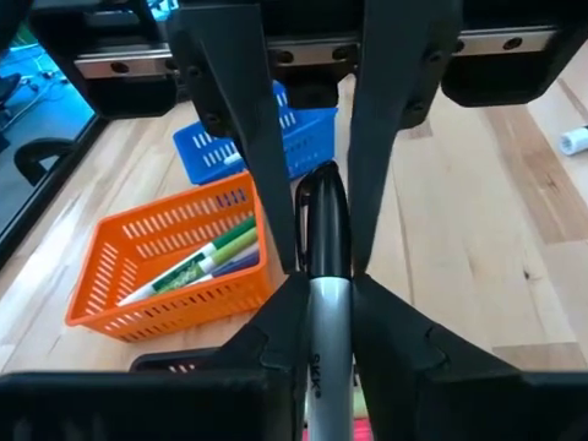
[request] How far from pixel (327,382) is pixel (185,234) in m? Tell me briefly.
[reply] Looks like 0.300 meters.
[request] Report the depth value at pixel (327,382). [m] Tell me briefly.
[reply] Roughly 0.090 meters from the viewpoint.
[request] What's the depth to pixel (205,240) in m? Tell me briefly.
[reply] Around 0.374 meters.
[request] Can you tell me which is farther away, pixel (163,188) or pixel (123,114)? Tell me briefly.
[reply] Pixel (163,188) is deeper.
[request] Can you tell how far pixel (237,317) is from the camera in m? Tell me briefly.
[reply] Maybe 0.307 meters.
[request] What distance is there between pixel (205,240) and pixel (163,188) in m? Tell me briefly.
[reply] They're about 0.133 meters apart.
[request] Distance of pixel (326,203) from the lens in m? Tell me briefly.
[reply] I'd say 0.110 meters.
